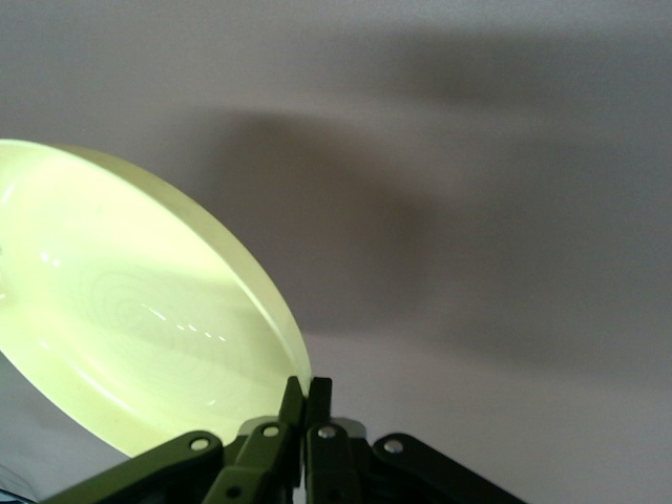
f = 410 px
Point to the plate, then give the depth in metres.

(135, 316), 0.182 metres

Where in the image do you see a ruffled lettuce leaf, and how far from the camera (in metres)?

I can't tell, because I don't see any ruffled lettuce leaf.

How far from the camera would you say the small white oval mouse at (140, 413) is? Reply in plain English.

I can't see the small white oval mouse here.

